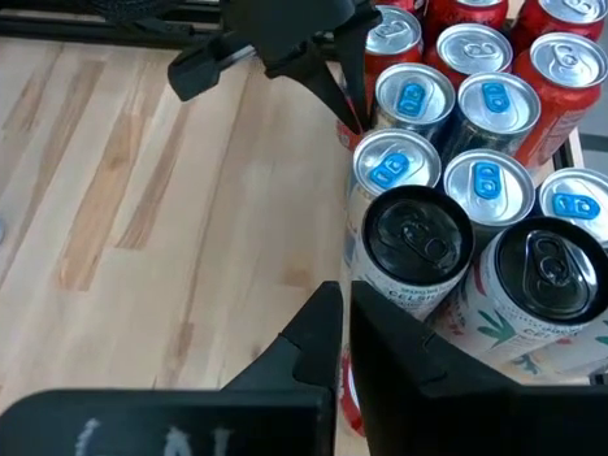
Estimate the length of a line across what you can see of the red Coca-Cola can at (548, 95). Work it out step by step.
Real span ≈ 6.2 cm
Edges: (514, 68), (580, 120)
Apparent span = √((580 − 514)² + (120 − 68)²) = 84 px
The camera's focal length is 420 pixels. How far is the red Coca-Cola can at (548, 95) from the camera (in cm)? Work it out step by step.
Distance = focal length × real span / apparent span = 420 × 6.2 / 84 = 31.0 cm
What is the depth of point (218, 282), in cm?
41.0
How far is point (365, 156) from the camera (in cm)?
25.5
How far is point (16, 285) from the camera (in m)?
0.411
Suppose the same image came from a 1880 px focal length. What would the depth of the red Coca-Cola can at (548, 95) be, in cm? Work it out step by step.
Distance = focal length × real span / apparent span = 1880 × 6.2 / 84 = 138.8 cm
